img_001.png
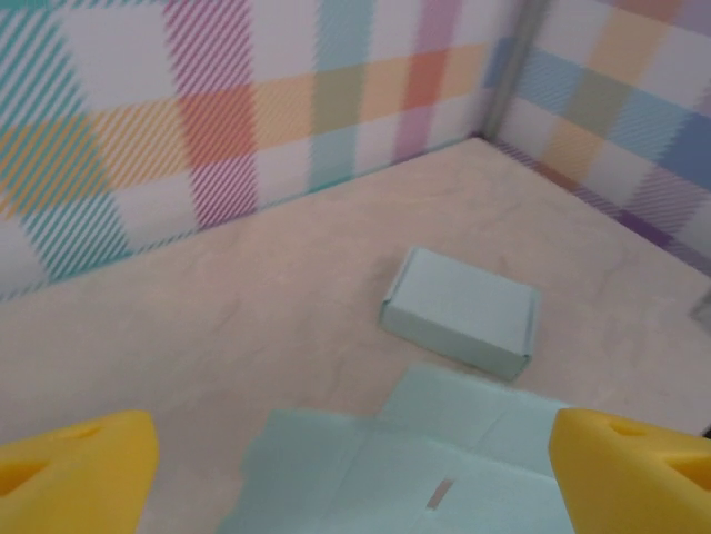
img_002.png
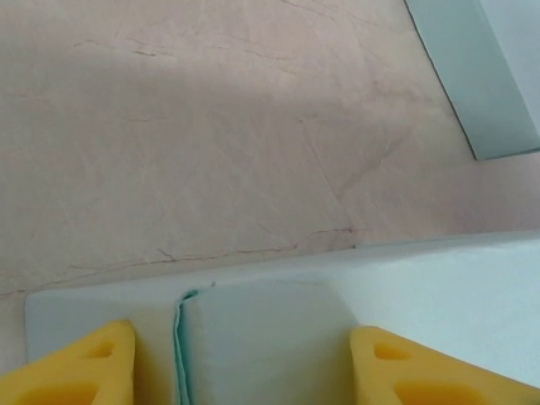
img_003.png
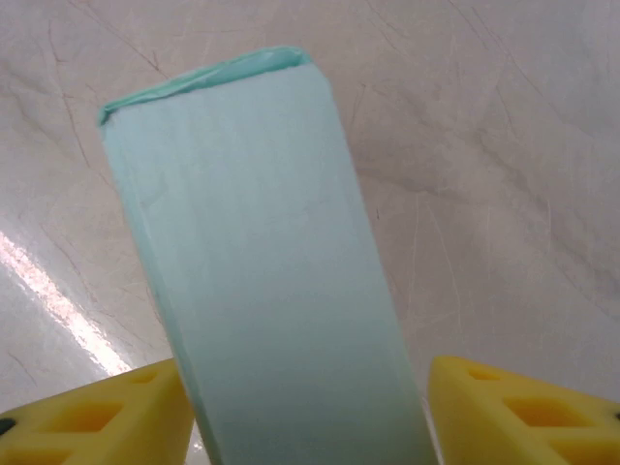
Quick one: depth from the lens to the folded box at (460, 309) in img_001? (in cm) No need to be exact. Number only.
46
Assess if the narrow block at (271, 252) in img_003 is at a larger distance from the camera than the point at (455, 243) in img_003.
no
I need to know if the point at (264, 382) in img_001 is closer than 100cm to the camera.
yes
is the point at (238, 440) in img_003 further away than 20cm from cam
no
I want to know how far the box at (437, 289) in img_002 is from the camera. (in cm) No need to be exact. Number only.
11
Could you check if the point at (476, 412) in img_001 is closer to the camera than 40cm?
yes
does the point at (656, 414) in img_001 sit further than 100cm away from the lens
no
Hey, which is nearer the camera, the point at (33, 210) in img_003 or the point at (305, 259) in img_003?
point at (305, 259) in img_003
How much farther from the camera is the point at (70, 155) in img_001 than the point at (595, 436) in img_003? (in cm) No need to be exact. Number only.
36
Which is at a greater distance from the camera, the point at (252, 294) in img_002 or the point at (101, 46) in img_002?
point at (101, 46) in img_002
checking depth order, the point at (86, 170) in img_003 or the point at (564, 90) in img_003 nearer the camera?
point at (86, 170) in img_003
